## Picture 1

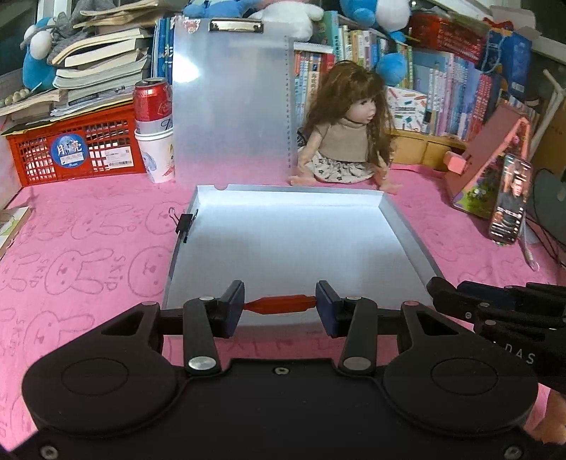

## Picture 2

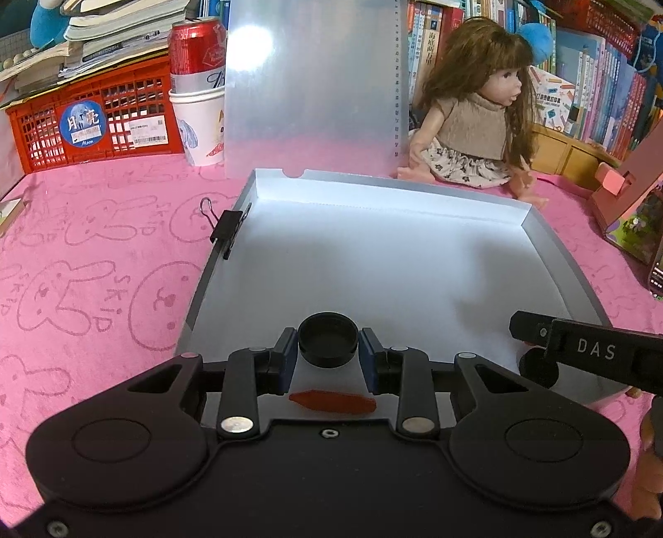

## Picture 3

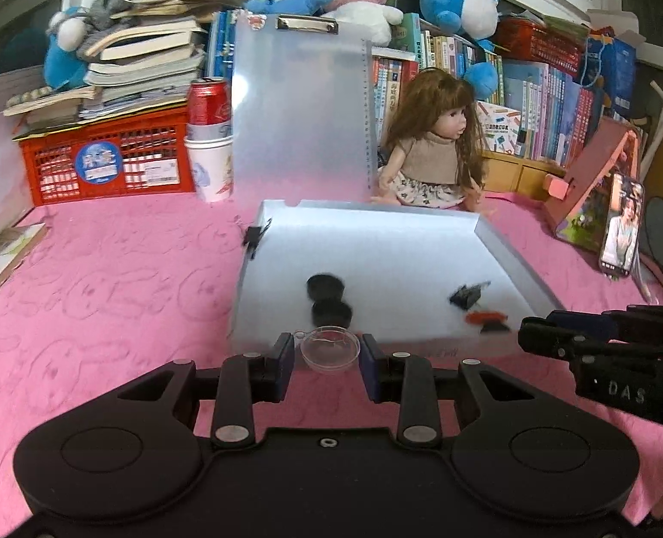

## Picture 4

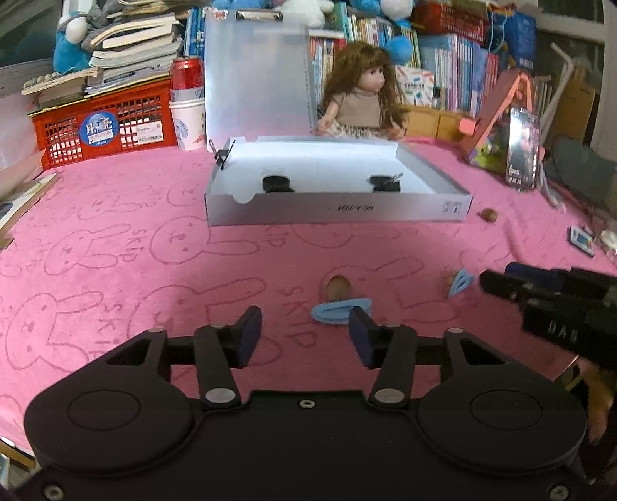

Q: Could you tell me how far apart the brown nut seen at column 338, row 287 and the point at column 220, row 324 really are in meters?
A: roughly 0.088 m
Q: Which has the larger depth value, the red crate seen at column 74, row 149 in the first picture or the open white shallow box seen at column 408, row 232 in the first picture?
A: the red crate
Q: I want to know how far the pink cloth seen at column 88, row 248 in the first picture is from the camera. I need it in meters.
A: About 0.294 m from the camera.
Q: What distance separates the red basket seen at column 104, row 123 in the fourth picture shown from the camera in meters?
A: It's about 0.470 m away.
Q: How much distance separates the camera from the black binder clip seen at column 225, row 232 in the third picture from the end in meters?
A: The black binder clip seen at column 225, row 232 in the third picture from the end sits about 0.205 m away.
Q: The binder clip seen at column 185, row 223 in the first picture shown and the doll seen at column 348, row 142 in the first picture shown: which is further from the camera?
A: The doll is the farther one.
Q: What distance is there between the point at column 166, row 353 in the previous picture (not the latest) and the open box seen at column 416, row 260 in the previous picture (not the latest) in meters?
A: Roughly 0.274 m in a straight line.
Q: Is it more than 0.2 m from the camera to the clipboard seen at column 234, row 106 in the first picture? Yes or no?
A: yes
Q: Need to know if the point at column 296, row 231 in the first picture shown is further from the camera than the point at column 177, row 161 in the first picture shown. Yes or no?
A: no
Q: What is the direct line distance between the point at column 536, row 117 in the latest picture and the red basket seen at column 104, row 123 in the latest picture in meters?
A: Best guess: 0.917 m.
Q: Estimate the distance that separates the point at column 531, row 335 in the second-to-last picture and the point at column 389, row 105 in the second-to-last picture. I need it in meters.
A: It comes to 0.459 m.
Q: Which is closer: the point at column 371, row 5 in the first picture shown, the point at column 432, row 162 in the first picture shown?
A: Should be the point at column 371, row 5 in the first picture shown.
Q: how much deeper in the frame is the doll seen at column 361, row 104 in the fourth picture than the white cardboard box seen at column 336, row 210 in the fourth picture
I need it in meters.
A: Approximately 0.251 m.
